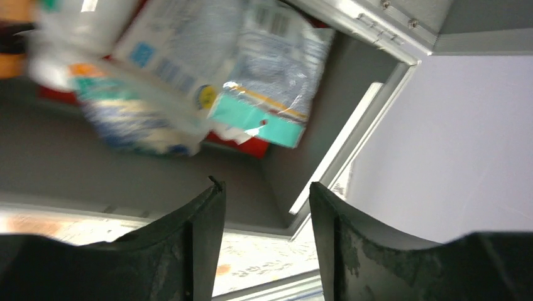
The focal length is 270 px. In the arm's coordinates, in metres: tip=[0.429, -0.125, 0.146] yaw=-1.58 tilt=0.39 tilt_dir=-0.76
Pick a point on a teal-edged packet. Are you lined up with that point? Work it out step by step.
Teal-edged packet: at (263, 125)
Where the gripper would land: (243, 128)
Error right in the image ≈ 0.016 m
Error up in the image ≈ -0.001 m
Image right, in the arm's axes = (cos(yaw), sin(yaw)) = (cos(-1.58), sin(-1.58)) = (-0.009, -1.000)
Image up, in the arm's axes = (-sin(yaw), cos(yaw)) = (1.000, -0.009)
Move = error right × image right + error up × image up = 0.016 × (-0.009, -1.000) + (-0.001) × (1.000, -0.009) = (-0.001, -0.016) m
Goal = tip + move = (0.429, -0.125) + (-0.001, -0.016) = (0.428, -0.141) m
Length of the move = √((-0.001)² + (-0.016)²) = 0.016 m
Lined up (within 0.02 m)? 0.016 < 0.02, so yes
